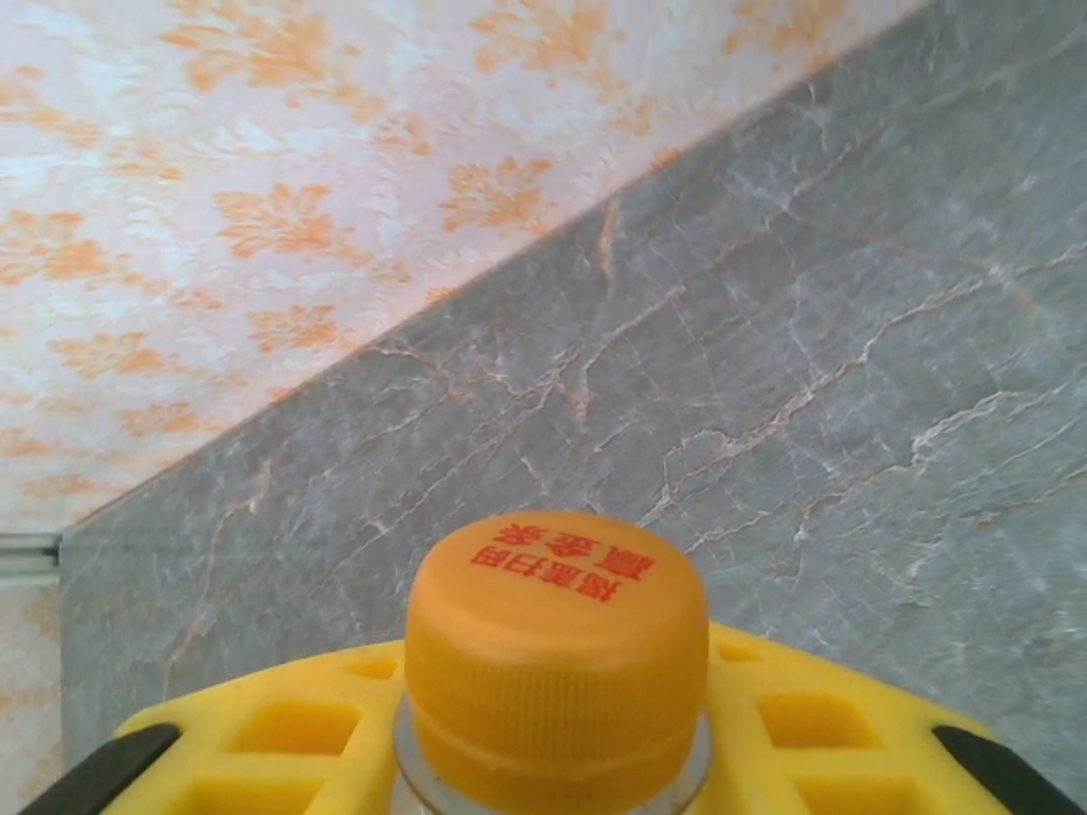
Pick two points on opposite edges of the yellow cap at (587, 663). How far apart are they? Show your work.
Actual size ≈ 3.0 cm
Edge pixels: (406, 663), (705, 663)
Size in pixels = 705 - 406 = 299 px
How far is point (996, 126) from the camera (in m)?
0.230
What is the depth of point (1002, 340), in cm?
22.0
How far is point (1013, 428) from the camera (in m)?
0.215
